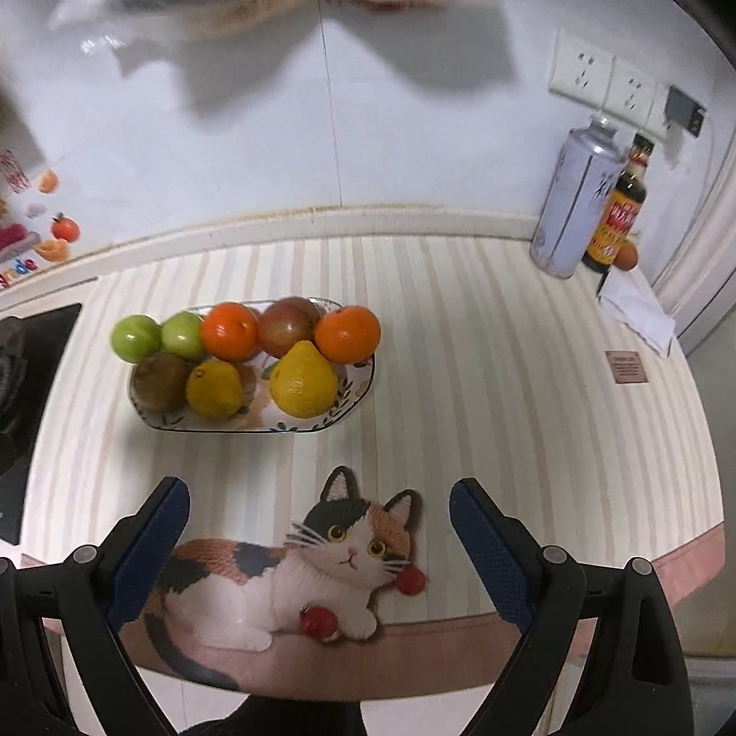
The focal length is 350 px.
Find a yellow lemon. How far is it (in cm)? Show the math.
Location: (214, 394)
Opposite edges: (214, 360), (214, 420)
Apparent size = 420 - 360 = 60 px
True size ≈ 5.7 cm
Distance from the camera = focal length * true size / apparent size = 350 * 5.7 / 60 = 33.2 cm
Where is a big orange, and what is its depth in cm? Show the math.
Location: (347, 336)
Opposite edges: (314, 334), (380, 334)
Apparent size = 380 - 314 = 66 px
True size ≈ 6.1 cm
Distance from the camera = focal length * true size / apparent size = 350 * 6.1 / 66 = 32.3 cm
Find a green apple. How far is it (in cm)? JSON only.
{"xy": [180, 333], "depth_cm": 35.4}
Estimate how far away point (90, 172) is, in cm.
34.3
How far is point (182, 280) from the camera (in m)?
0.470
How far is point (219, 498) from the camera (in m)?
0.322
